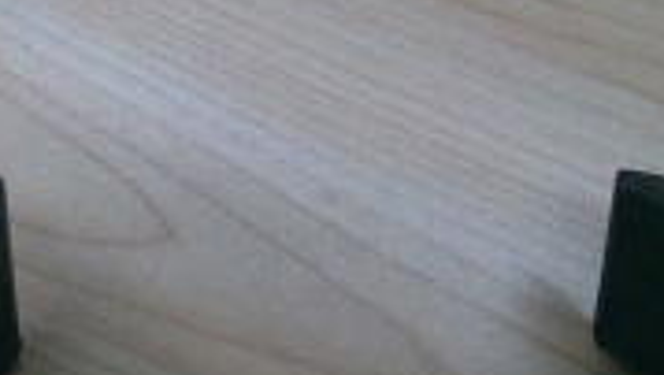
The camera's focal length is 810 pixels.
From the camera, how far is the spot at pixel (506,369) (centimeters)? 10.6 cm
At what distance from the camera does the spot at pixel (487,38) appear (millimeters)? 131 mm
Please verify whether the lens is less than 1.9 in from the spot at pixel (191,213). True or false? false
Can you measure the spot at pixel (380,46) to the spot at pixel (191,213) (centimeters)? 4.1 cm
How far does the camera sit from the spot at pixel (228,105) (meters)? 0.120 m
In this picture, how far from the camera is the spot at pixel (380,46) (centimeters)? 12.9 cm
